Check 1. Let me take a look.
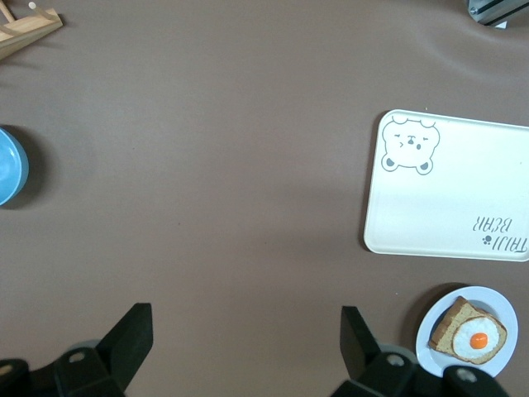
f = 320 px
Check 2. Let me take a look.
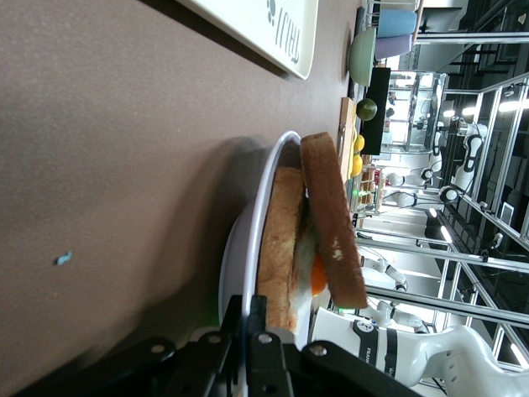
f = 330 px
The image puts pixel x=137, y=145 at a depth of 4.7 inches.
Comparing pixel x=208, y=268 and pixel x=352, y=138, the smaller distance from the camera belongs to pixel x=208, y=268.
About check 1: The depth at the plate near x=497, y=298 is 24.5 inches.
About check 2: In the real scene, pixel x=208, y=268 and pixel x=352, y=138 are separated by 35.3 inches, point to point.
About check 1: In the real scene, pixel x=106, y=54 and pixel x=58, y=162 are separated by 7.6 inches, point to point.
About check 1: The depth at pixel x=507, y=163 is 24.4 inches.
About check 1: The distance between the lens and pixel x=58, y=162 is 20.5 inches.
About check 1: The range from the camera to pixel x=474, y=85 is 23.4 inches.
